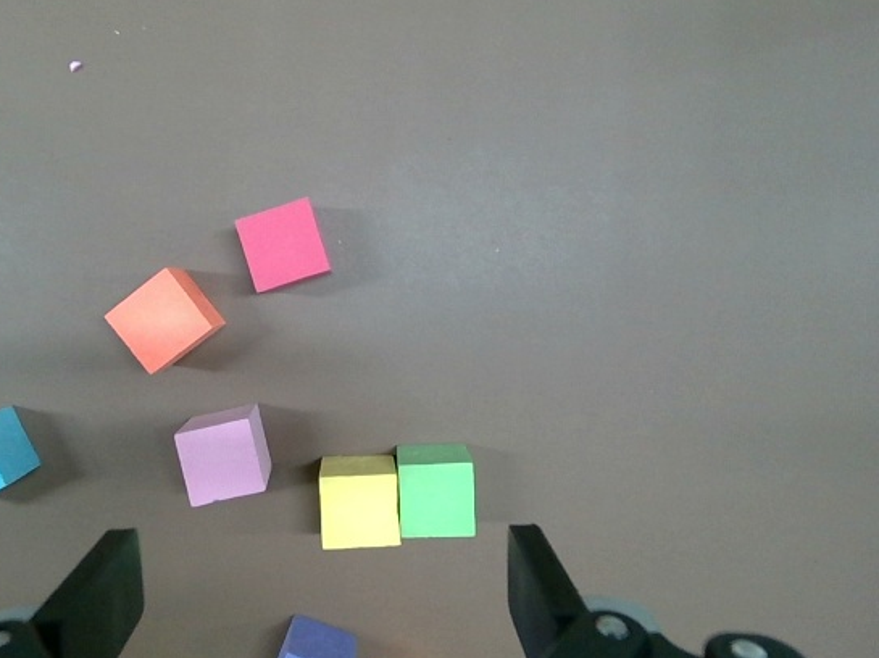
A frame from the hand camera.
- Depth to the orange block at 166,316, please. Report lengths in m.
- Approx. 0.479 m.
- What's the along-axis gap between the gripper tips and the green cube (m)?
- Approx. 0.317 m.
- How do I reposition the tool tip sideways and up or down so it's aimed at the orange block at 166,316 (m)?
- Left 0.139 m, up 0.016 m.
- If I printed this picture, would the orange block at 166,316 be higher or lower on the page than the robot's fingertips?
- Higher.
